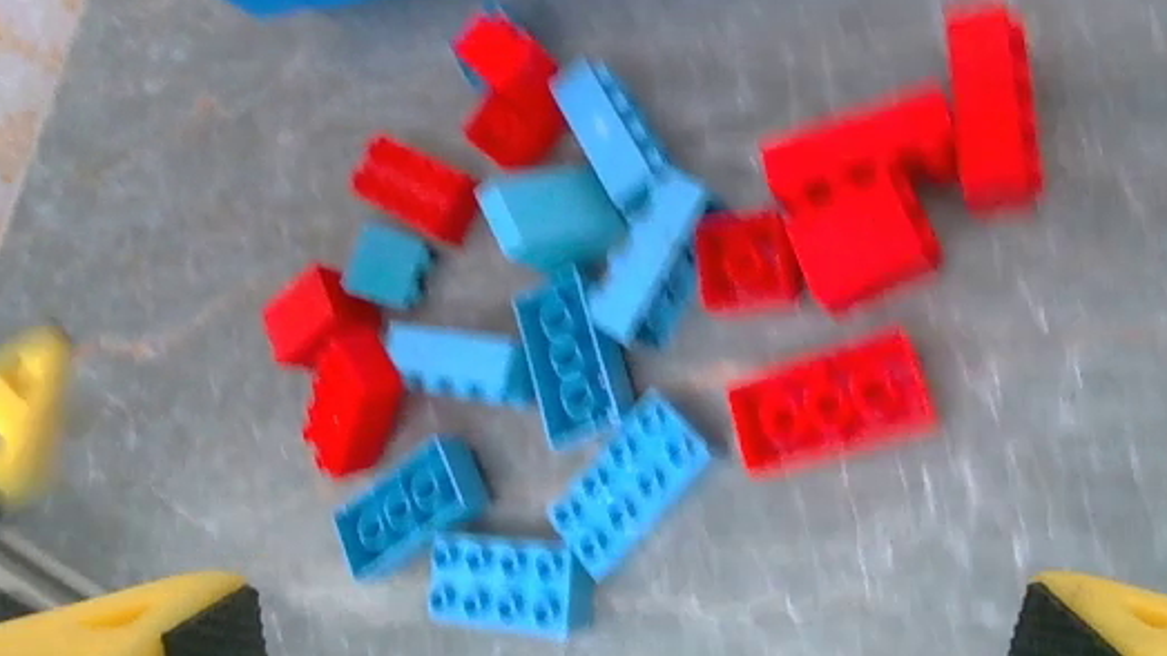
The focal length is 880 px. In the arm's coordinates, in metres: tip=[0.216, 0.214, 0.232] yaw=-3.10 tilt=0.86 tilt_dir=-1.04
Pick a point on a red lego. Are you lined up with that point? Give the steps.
Red lego: at (860, 396)
Spot straight below the gripper: (961, 558)
Error right in the picture ≈ -0.023 m
Error up in the picture ≈ 0.052 m
Picture right, in the arm's axes = (cos(yaw), sin(yaw)) = (cos(-3.10), sin(-3.10)) = (-0.999, -0.042)
Picture up, in the arm's axes = (-sin(yaw), cos(yaw)) = (0.042, -0.999)
Move = error right × picture right + error up × picture up = -0.023 × (-0.999, -0.042) + 0.052 × (0.042, -0.999) = (0.025, -0.051) m
New position = tip + move = (0.216, 0.214) + (0.025, -0.051) = (0.241, 0.163) m
Length of the move = √(0.025² + (-0.051)²) = 0.057 m
Lined up (within 0.02 m)? 0.057 ≥ 0.02, so no
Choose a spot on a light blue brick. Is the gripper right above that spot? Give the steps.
Light blue brick: at (657, 456)
Spot straight below the gripper: (961, 558)
Error right in the picture ≈ -0.098 m
Error up in the picture ≈ 0.035 m
Picture right, in the arm's axes = (cos(yaw), sin(yaw)) = (cos(-3.10), sin(-3.10)) = (-0.999, -0.042)
Picture up, in the arm's axes = (-sin(yaw), cos(yaw)) = (0.042, -0.999)
Move = error right × picture right + error up × picture up = -0.098 × (-0.999, -0.042) + 0.035 × (0.042, -0.999) = (0.099, -0.031) m
New position = tip + move = (0.216, 0.214) + (0.099, -0.031) = (0.315, 0.183) m
Length of the move = √(0.099² + (-0.031)²) = 0.104 m
Lined up (within 0.02 m)? 0.104 ≥ 0.02, so no
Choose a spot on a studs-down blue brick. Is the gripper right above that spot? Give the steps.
Studs-down blue brick: at (433, 492)
Spot straight below the gripper: (961, 558)
Error right in the picture ≈ -0.200 m
Error up in the picture ≈ 0.024 m
Picture right, in the arm's axes = (cos(yaw), sin(yaw)) = (cos(-3.10), sin(-3.10)) = (-0.999, -0.042)
Picture up, in the arm's axes = (-sin(yaw), cos(yaw)) = (0.042, -0.999)
Move = error right × picture right + error up × picture up = -0.200 × (-0.999, -0.042) + 0.024 × (0.042, -0.999) = (0.201, -0.016) m
New position = tip + move = (0.216, 0.214) + (0.201, -0.016) = (0.417, 0.198) m
Length of the move = √(0.201² + (-0.016)²) = 0.202 m
Lined up (within 0.02 m)? 0.202 ≥ 0.02, so no
